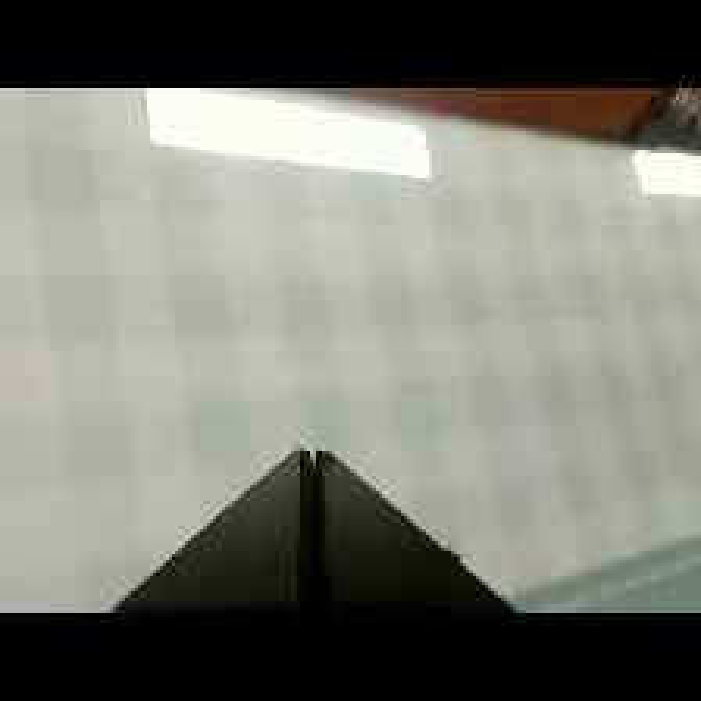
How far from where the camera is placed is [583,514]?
1.968 feet

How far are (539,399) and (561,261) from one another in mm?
140

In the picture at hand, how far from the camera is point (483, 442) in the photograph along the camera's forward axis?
569 mm

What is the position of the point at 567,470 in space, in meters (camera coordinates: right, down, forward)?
(0.194, 0.087, 0.605)

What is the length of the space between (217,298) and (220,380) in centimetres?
5.4

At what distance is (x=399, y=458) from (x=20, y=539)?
0.251 m

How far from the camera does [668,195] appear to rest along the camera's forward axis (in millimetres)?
793

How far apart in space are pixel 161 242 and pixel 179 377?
8.7 centimetres

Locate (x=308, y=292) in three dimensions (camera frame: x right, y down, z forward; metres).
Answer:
(-0.013, -0.049, 0.523)

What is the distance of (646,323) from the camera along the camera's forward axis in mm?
705

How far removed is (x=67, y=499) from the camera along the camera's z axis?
0.411m

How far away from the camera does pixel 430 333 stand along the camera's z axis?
571 mm

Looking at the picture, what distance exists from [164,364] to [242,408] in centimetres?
5.7

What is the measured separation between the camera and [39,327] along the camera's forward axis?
424mm

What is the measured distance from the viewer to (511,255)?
0.640 metres

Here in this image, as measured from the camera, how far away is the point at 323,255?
53.7cm

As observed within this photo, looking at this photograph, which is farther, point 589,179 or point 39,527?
point 589,179

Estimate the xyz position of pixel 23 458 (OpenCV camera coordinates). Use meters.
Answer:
(-0.163, 0.052, 0.405)

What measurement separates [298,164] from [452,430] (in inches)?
8.89

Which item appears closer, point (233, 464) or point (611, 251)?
point (233, 464)
